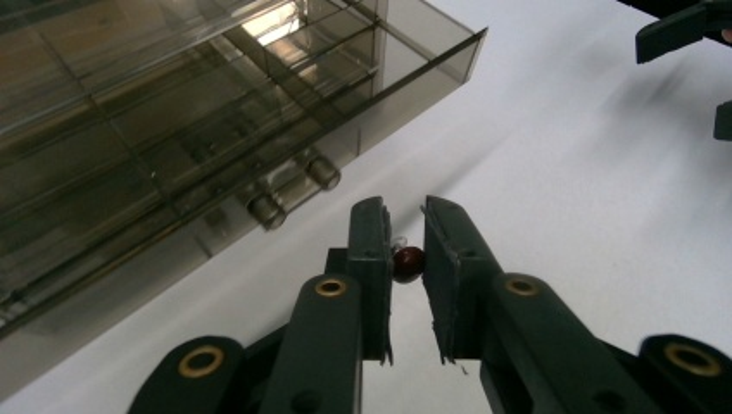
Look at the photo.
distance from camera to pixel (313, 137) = 13.2 centimetres.
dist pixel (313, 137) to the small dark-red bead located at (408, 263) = 6.4 centimetres.
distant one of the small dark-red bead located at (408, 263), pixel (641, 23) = Pixel (641, 23).
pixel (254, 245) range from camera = 21.3 centimetres.
